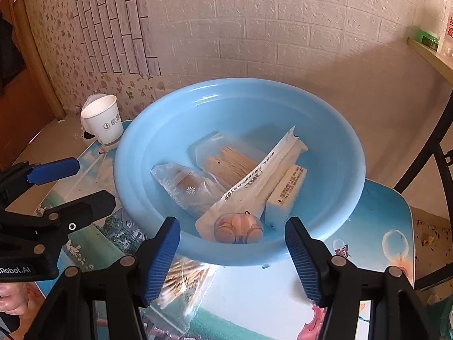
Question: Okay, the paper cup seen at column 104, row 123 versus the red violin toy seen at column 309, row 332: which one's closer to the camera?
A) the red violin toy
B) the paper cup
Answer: A

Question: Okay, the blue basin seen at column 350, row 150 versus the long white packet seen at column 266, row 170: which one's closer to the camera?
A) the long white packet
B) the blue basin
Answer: B

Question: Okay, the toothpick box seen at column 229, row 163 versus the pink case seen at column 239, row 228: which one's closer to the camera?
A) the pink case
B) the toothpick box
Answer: A

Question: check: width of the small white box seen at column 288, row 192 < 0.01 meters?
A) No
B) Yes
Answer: A

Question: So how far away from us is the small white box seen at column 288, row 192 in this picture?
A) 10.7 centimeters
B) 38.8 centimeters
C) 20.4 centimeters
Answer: C

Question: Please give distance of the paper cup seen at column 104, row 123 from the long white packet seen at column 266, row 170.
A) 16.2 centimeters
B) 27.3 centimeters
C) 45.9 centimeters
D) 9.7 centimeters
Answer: B

